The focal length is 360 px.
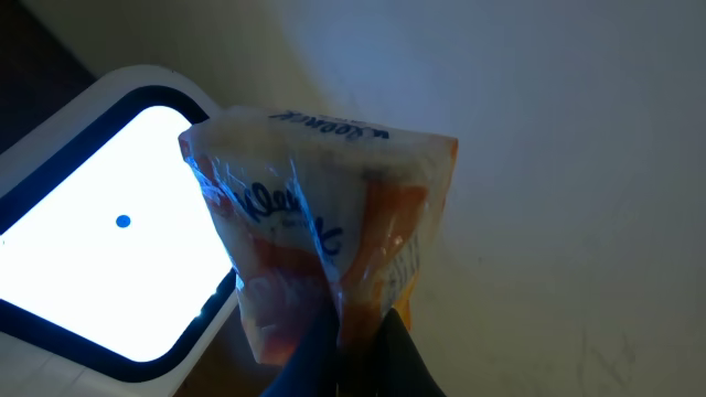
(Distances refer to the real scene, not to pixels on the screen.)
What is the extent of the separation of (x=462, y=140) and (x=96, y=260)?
0.149m

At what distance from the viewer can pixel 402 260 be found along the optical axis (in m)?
0.081

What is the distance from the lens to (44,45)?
17.1cm

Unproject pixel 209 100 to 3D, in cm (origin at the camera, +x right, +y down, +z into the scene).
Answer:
(-5.4, -3.7, 13.7)

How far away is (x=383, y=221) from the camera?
0.075 m

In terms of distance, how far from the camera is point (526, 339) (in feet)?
0.853

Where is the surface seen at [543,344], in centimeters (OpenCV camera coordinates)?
(14.2, 10.8, 26.0)

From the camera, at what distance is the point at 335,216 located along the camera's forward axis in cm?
7.6

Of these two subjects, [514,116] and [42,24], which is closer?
[514,116]

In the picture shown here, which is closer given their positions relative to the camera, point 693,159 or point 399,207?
point 399,207

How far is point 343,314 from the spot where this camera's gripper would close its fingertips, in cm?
1.8

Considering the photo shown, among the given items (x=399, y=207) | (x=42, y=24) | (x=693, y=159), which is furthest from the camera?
(x=42, y=24)

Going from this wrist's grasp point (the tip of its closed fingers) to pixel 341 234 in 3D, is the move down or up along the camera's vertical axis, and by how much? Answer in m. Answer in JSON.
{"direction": "up", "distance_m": 0.027}

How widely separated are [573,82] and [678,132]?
0.047 meters

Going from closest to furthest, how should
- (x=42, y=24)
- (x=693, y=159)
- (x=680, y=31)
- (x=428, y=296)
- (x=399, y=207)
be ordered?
(x=399, y=207) → (x=680, y=31) → (x=693, y=159) → (x=42, y=24) → (x=428, y=296)

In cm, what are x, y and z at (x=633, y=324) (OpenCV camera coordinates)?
(17.6, 7.9, 21.9)

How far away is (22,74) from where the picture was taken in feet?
0.532

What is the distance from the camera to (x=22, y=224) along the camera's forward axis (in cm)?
9.9

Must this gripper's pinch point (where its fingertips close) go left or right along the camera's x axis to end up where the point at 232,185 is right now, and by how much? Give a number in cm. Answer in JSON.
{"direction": "left", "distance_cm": 2.8}

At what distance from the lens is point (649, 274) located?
0.189 meters

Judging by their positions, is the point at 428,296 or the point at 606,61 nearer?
the point at 606,61

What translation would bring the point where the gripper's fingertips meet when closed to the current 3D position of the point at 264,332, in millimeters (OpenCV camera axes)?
(-25, 4, 9)

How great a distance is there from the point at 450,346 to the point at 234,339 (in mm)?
176

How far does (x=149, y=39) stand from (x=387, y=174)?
0.522 ft

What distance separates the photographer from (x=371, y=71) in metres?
0.153

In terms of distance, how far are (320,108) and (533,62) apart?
92 millimetres
